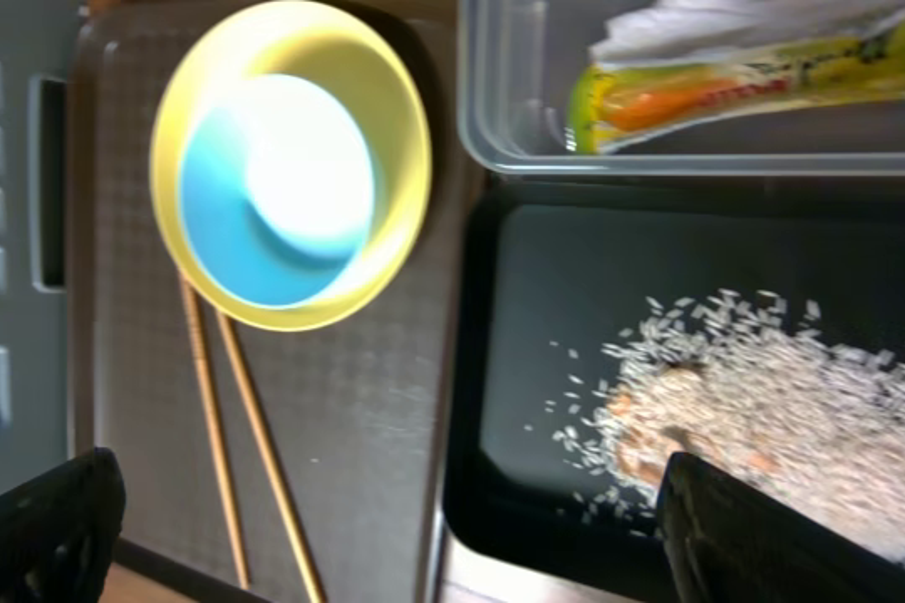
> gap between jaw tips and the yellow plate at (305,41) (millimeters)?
284 millimeters
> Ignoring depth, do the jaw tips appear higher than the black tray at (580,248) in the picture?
no
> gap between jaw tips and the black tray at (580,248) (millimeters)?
212 millimeters
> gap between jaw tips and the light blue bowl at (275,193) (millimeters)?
268 millimeters
